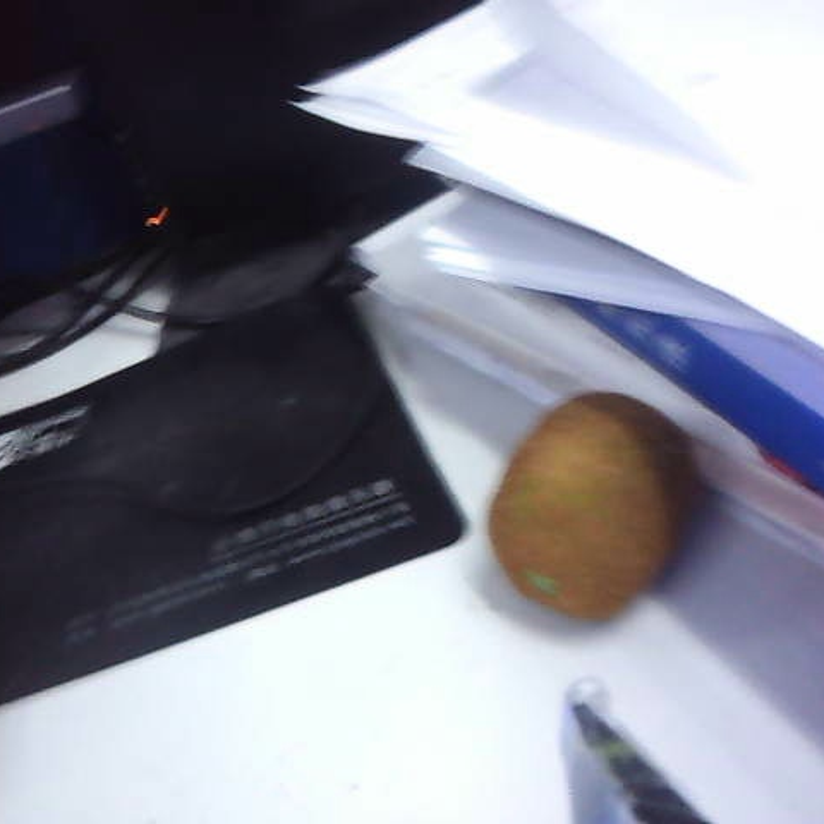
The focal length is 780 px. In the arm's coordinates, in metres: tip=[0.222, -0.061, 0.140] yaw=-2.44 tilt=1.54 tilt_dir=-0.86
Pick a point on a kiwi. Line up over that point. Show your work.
Kiwi: at (591, 507)
Spot straight below the gripper: below the image
Error right in the image ≈ 0.063 m
Error up in the image ≈ 0.116 m
Image right, in the arm's axes = (cos(yaw), sin(yaw)) = (cos(-2.44), sin(-2.44)) = (-0.764, -0.645)
Image up, in the arm's axes = (-sin(yaw), cos(yaw)) = (0.645, -0.764)
Move = error right × image right + error up × image up = 0.063 × (-0.764, -0.645) + 0.116 × (0.645, -0.764) = (0.027, -0.129) m
New position = tip + move = (0.222, -0.061) + (0.027, -0.129) = (0.249, -0.190) m
Length of the move = √(0.027² + (-0.129)²) = 0.132 m
Lined up before moving (within 0.02 m)? 0.132 ≥ 0.02, so no
